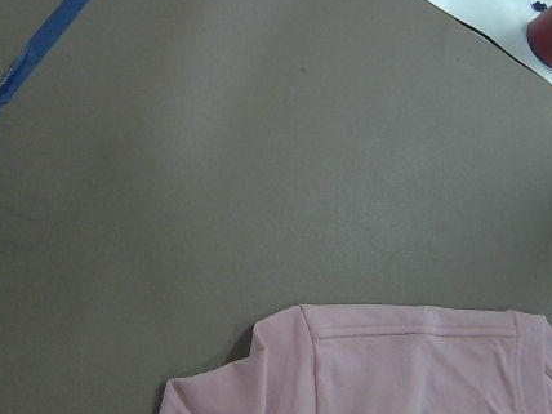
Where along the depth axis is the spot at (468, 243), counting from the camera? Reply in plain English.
Looks like 0.348 m.
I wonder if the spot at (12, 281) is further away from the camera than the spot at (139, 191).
no
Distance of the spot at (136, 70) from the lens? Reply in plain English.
I'd estimate 0.298 m.
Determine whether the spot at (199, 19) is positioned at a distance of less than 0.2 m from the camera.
no
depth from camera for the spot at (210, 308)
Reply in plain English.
Around 0.269 m.
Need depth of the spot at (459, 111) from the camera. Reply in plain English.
Around 0.386 m.
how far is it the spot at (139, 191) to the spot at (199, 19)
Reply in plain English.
Somewhere around 0.111 m.
